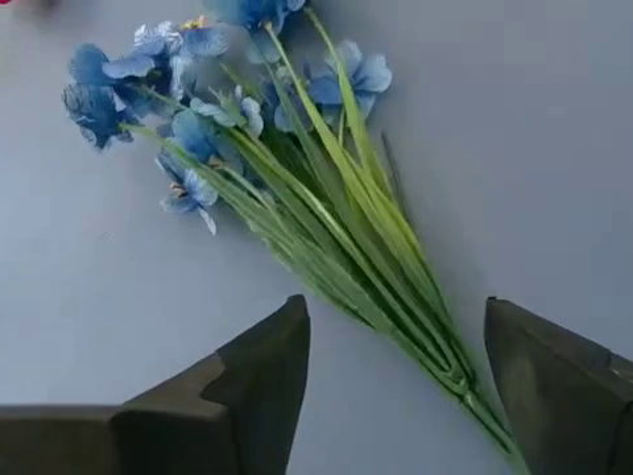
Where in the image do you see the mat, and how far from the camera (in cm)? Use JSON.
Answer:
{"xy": [620, 172], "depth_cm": 14.8}

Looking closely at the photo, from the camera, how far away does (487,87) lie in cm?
16.8

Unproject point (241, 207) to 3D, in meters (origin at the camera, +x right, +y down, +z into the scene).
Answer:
(-0.028, -0.011, 0.168)

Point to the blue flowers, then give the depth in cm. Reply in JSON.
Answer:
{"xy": [185, 104], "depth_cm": 16.7}

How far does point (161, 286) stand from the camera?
0.633 ft

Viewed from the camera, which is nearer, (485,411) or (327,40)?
(485,411)

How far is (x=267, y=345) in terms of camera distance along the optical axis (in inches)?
3.07

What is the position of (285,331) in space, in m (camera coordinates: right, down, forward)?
(-0.006, 0.018, 0.084)

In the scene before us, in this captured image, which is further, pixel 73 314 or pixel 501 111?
pixel 73 314

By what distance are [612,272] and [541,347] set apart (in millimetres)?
95

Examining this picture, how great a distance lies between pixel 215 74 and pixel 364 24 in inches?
2.74

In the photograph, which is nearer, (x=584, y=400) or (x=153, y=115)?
(x=584, y=400)

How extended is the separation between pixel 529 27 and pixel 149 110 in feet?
0.511

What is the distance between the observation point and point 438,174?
167 mm

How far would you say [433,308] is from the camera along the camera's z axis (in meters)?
0.149

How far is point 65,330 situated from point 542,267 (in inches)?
8.08

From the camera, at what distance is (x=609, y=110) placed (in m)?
0.153

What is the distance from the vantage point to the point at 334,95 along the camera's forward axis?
0.553 feet

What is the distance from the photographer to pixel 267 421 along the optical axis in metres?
0.073
